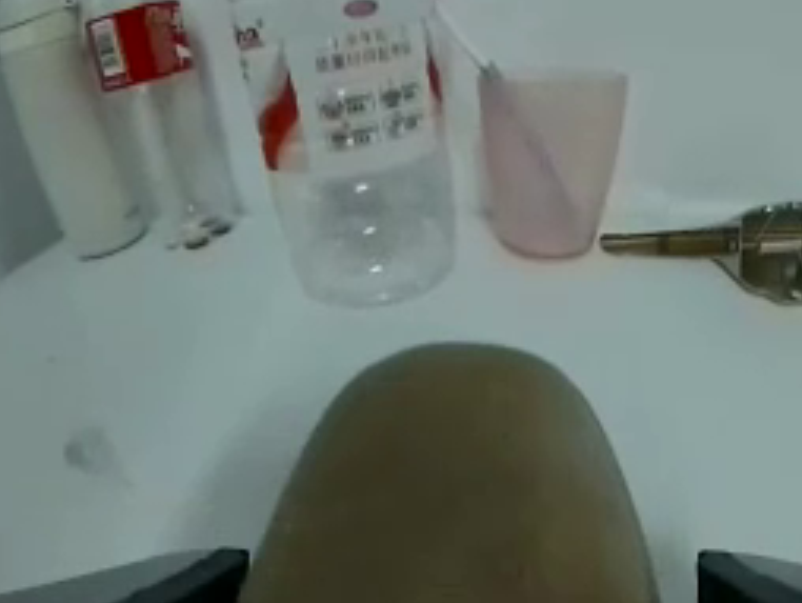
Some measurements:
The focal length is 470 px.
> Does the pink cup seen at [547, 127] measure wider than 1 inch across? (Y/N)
Y.
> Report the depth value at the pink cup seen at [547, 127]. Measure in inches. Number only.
8.8
